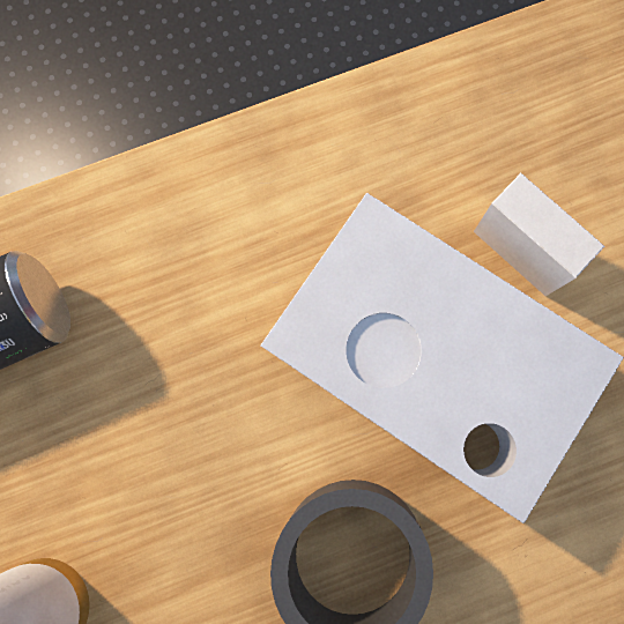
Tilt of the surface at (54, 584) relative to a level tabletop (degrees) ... 90 degrees
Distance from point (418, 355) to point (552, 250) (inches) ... 4.1 in
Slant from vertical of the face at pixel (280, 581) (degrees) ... 90 degrees
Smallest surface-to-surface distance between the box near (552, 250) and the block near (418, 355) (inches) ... 0.8 in
